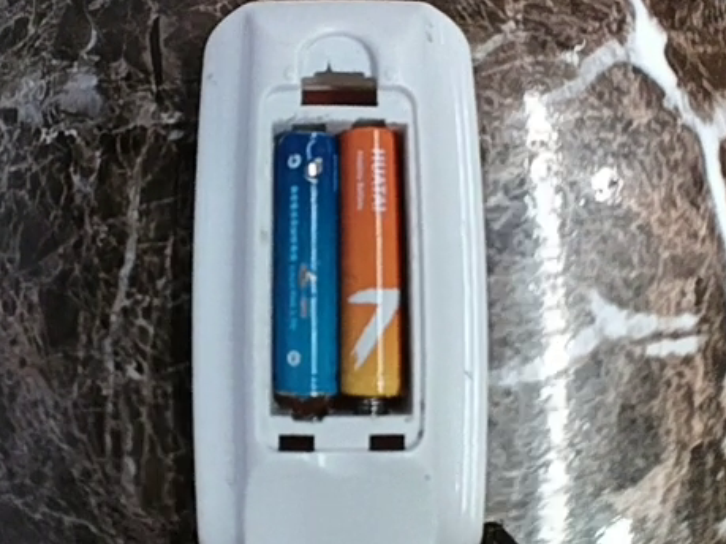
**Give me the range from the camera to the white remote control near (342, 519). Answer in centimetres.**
Approximately 7.7 centimetres.

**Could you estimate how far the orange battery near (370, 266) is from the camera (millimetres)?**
Approximately 83 millimetres.

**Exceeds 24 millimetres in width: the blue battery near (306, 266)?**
No.

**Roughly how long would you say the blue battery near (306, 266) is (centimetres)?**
Approximately 4.3 centimetres.

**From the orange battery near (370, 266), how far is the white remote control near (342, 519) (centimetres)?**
Approximately 3.9 centimetres.

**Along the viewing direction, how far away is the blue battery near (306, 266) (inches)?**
Approximately 3.3 inches.

